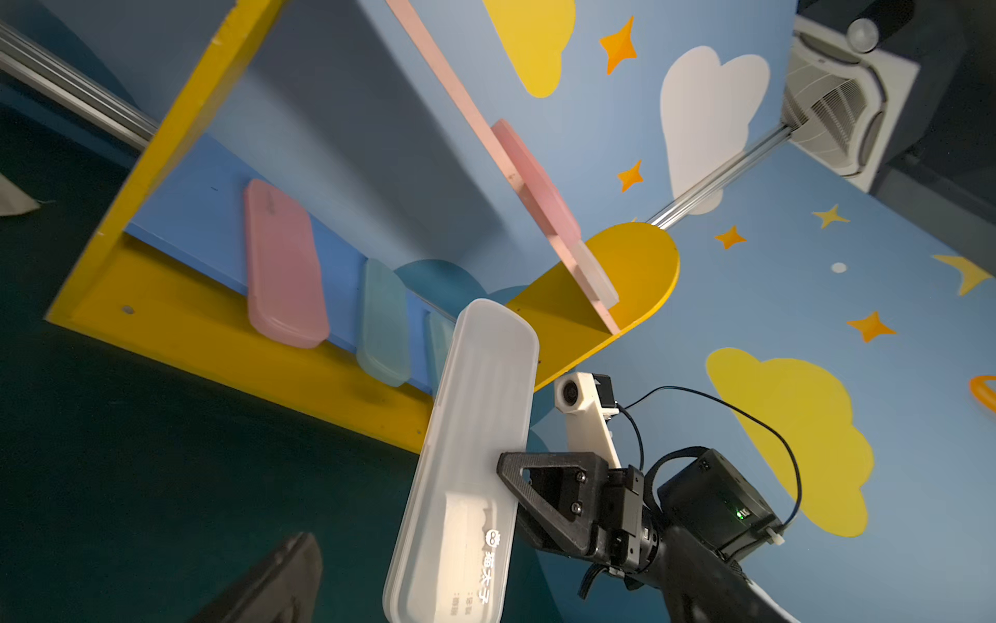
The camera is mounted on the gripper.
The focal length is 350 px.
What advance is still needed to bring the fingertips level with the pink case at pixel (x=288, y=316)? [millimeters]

247 mm

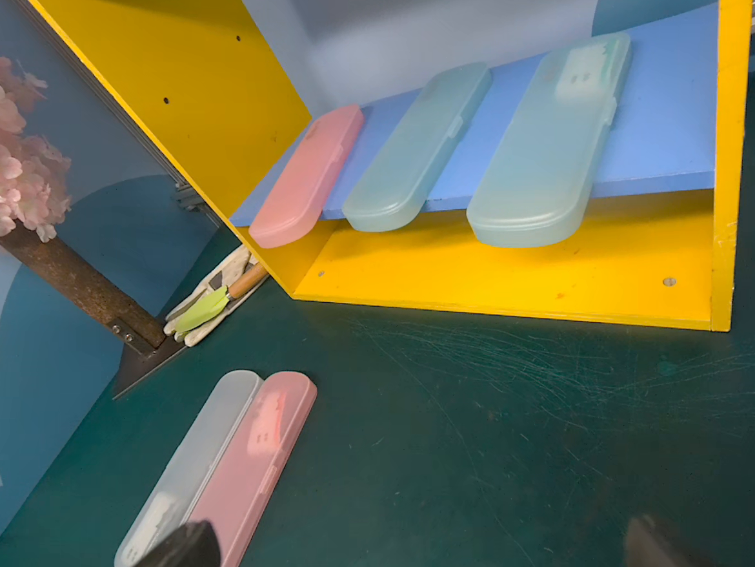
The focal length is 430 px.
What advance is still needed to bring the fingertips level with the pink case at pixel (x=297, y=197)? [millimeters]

377 mm

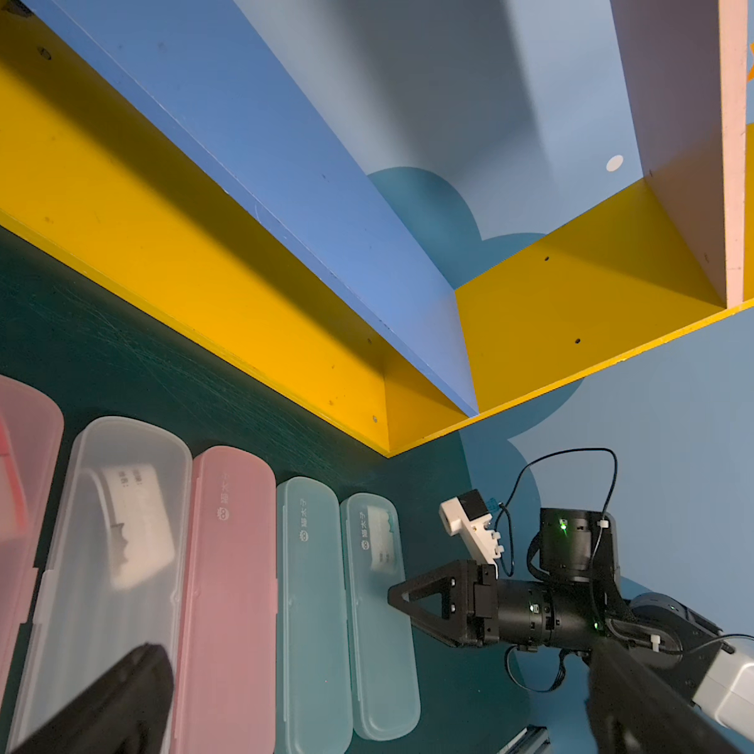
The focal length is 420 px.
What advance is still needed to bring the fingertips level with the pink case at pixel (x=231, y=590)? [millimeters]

160 mm

